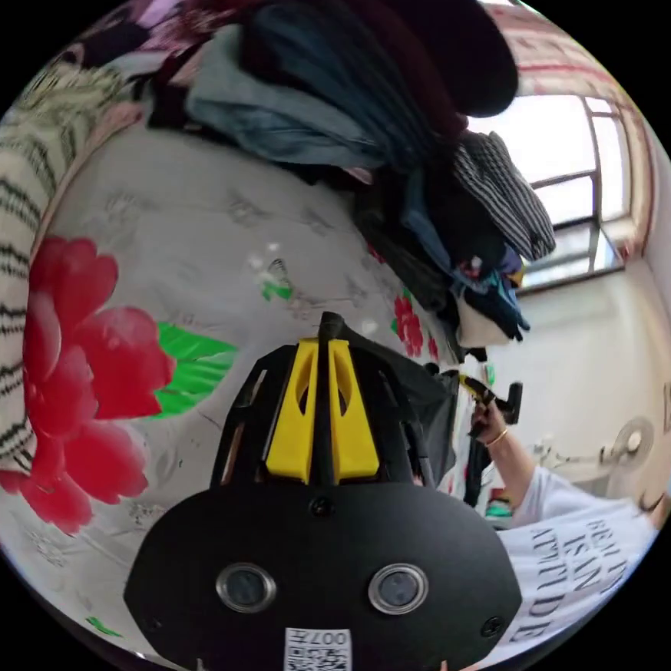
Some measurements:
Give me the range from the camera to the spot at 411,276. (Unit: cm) 52.0 cm
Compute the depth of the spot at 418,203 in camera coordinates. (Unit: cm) 32.7 cm
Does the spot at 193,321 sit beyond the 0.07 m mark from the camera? yes
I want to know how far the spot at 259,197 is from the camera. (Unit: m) 0.235 m
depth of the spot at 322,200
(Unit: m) 0.346 m
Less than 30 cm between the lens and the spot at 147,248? yes
